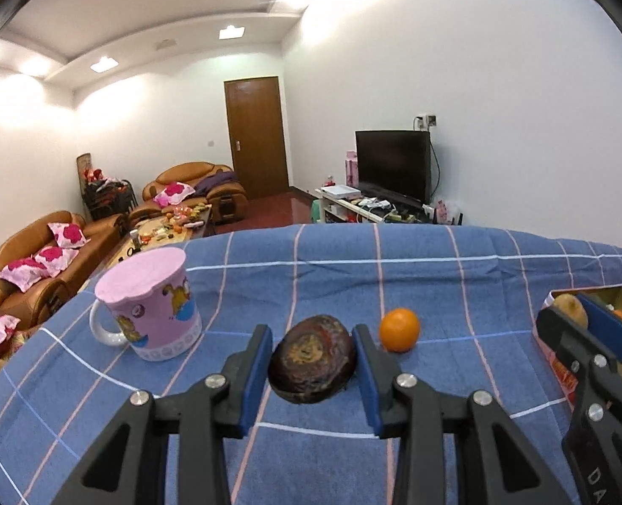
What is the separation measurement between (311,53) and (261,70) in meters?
1.348

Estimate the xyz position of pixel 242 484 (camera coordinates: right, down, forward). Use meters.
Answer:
(-0.042, 0.140, 0.106)

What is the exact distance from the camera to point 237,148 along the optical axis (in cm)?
388.0

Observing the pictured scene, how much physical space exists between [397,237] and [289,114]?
4.253 m

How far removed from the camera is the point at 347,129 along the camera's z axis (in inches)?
93.02

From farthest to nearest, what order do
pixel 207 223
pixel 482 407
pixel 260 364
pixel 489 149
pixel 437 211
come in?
pixel 207 223 > pixel 437 211 > pixel 489 149 > pixel 260 364 > pixel 482 407

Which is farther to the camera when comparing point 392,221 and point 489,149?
point 392,221

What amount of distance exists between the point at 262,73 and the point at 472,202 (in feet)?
12.939

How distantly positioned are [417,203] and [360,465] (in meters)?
1.553

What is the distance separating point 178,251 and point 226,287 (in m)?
0.078

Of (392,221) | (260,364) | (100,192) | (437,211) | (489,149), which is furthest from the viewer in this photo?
(100,192)

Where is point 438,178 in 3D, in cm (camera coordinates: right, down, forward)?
(80.6, -47.5, 146.0)

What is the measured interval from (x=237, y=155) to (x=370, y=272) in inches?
165.31

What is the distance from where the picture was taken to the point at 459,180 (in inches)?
51.36

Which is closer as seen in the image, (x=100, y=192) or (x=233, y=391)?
(x=233, y=391)

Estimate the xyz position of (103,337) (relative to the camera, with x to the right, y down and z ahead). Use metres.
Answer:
(-0.224, 0.087, 0.201)

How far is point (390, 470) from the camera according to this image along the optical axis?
111 mm

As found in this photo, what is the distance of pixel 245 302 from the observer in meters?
0.282

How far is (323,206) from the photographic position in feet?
7.917

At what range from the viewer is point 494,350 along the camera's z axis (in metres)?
0.183

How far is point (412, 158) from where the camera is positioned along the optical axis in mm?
1457

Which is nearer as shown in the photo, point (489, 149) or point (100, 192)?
point (489, 149)

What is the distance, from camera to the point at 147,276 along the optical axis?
198mm
